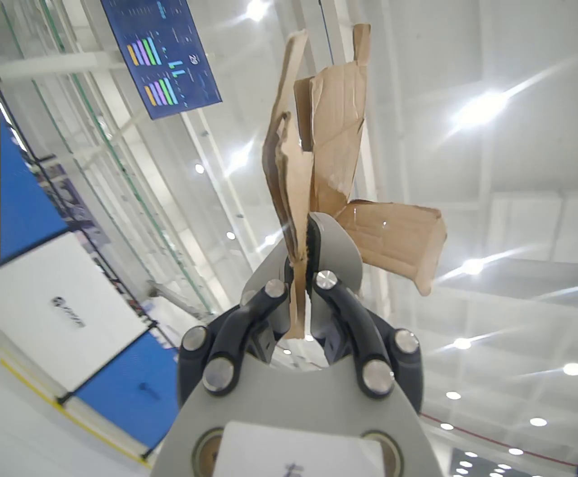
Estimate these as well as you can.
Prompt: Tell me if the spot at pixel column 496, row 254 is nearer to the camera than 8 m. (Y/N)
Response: Y

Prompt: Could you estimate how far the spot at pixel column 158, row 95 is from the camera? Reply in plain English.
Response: Looks like 2.73 m.

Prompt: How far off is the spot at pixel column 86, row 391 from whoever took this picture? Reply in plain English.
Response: 2.32 m from the camera.

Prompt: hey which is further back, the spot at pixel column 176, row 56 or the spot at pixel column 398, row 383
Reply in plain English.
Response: The spot at pixel column 176, row 56, it's more distant.

